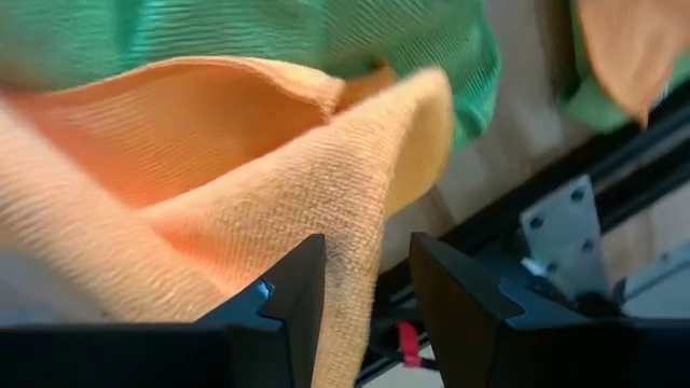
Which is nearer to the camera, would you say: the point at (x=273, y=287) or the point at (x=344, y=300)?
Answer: It looks like the point at (x=273, y=287) is nearer.
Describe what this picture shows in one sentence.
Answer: A close-up from a gripper camera shows two black jaws near a ribbed orange cloth, with green cloth behind it and black rails with metal brackets on the right.
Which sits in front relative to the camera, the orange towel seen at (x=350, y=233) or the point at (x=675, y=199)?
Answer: That would be the orange towel seen at (x=350, y=233).
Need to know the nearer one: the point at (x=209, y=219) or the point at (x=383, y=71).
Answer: It looks like the point at (x=209, y=219) is nearer.
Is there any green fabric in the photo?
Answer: Yes, there is.
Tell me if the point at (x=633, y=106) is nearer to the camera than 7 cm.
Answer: No
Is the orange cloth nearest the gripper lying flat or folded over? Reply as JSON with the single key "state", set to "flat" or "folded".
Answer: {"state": "folded"}
